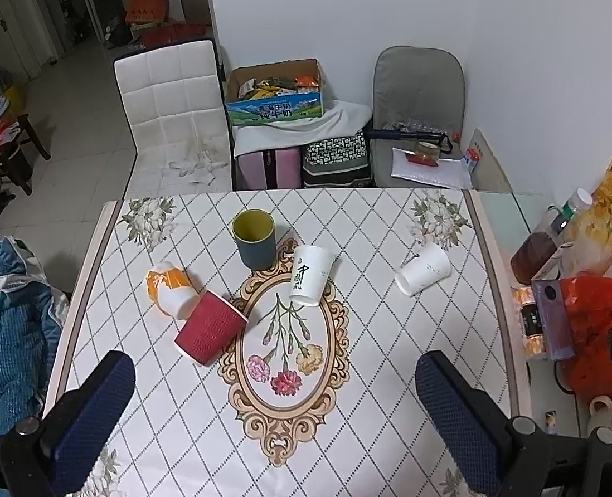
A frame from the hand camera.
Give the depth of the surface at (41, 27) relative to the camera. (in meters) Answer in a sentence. From the viewpoint of this photo, the surface at (41, 27) is 2.055 m away.
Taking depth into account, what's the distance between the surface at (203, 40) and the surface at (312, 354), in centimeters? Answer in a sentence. The actual distance between the surface at (203, 40) and the surface at (312, 354) is close to 106.6 cm.
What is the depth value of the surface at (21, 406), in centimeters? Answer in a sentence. From the viewpoint of this photo, the surface at (21, 406) is 63.4 cm away.
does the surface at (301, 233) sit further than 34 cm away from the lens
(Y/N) Y
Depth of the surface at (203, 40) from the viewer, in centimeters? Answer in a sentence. The surface at (203, 40) appears at a camera distance of 99.2 cm.
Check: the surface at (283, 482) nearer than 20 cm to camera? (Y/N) N
